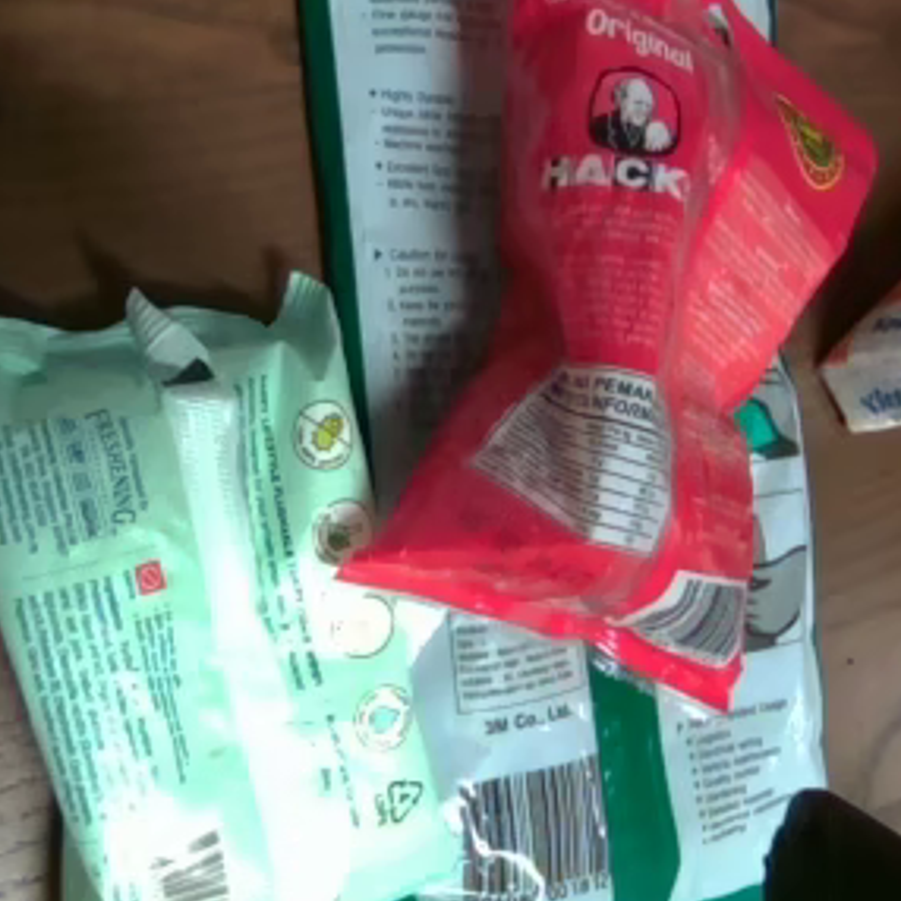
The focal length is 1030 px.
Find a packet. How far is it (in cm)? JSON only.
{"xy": [149, 439], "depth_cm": 17.5}
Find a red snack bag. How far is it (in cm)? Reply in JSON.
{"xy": [688, 165], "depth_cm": 18.7}
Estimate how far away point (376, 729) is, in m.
0.201
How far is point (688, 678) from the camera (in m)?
0.224
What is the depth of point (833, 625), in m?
0.303
